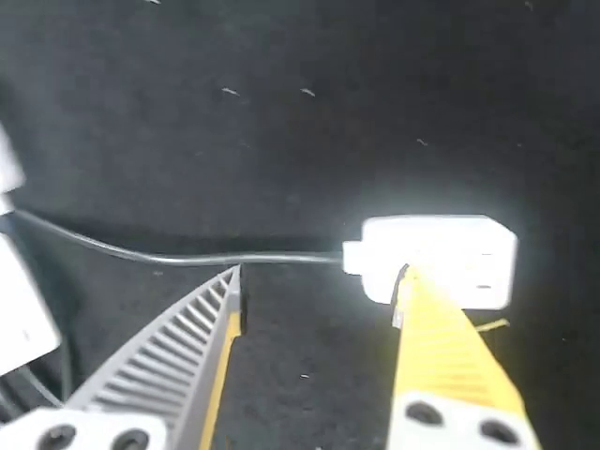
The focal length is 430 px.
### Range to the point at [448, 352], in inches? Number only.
3.6

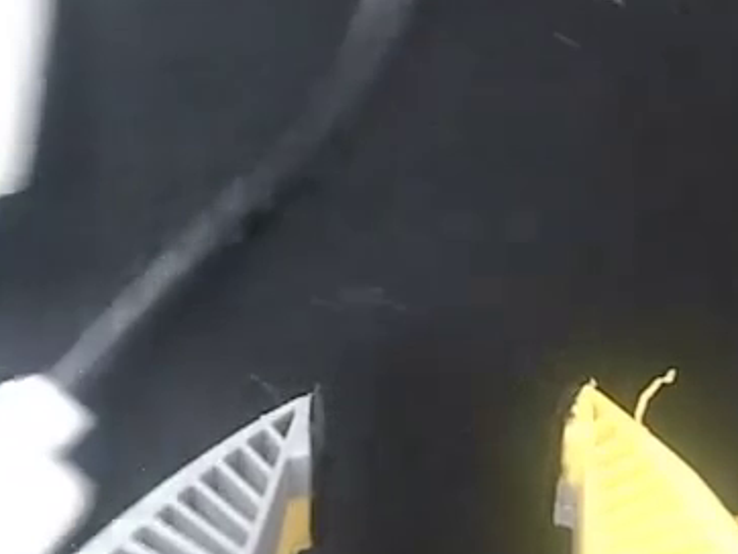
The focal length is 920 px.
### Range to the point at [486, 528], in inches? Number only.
6.3

